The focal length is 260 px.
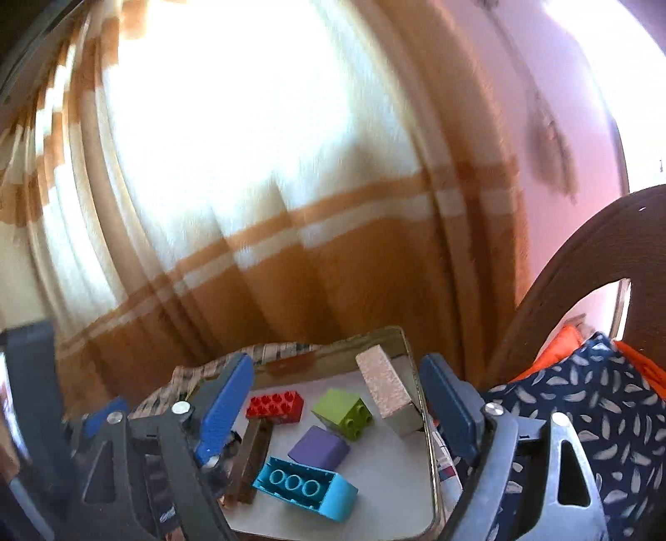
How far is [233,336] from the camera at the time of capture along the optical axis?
542 mm

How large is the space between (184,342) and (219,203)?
42.2cm

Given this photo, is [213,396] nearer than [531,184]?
Yes

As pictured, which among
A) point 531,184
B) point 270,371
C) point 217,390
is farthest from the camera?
point 531,184

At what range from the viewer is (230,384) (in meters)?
0.093

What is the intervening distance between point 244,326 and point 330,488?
1.550 ft

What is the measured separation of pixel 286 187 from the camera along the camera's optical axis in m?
0.369

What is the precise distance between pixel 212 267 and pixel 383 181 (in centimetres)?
37.7

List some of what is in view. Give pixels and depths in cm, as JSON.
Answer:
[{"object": "turquoise brick", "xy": [306, 488], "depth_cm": 13.2}]

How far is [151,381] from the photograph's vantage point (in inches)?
30.12

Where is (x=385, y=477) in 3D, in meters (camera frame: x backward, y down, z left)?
(-0.154, 0.145, -0.038)

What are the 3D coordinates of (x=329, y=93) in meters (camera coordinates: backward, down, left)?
(-0.355, -0.341, 0.010)

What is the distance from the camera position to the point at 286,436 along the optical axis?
23.0 centimetres

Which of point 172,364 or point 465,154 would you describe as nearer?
point 465,154

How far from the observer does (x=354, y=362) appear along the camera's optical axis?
0.898 feet

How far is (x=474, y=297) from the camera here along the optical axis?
343mm

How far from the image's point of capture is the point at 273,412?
0.797 ft

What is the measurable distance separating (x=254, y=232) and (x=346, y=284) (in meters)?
0.186
